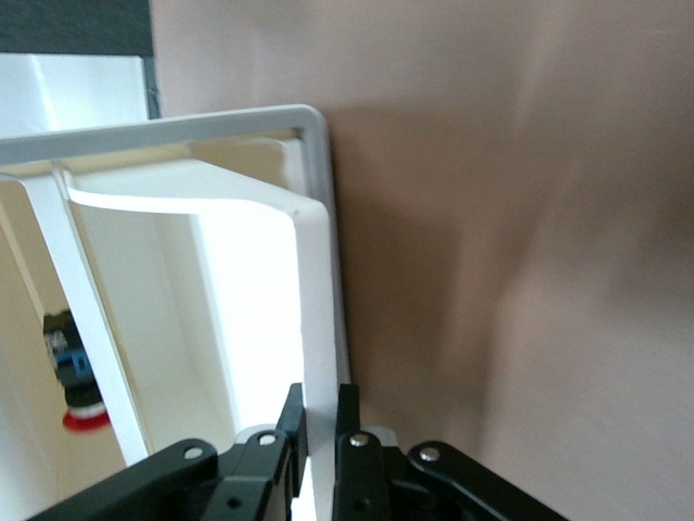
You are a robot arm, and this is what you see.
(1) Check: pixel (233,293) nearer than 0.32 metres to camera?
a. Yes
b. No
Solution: a. Yes
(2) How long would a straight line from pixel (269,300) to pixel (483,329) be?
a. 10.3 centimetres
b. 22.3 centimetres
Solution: a. 10.3 centimetres
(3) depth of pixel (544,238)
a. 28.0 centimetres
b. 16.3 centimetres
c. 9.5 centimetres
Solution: b. 16.3 centimetres
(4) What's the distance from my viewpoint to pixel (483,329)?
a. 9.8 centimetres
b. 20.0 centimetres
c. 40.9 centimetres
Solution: b. 20.0 centimetres
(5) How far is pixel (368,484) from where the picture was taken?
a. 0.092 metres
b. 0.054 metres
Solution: a. 0.092 metres
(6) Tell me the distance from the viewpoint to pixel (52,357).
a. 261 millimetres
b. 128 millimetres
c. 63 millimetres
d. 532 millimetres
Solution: a. 261 millimetres
